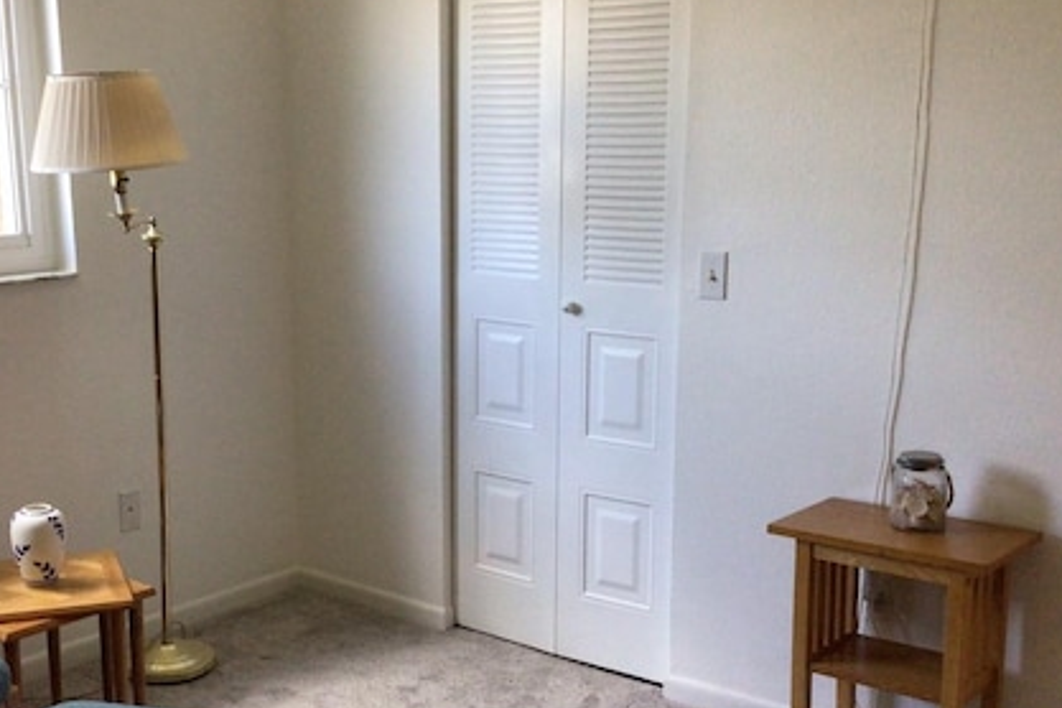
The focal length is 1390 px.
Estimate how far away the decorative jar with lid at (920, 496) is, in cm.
289.9
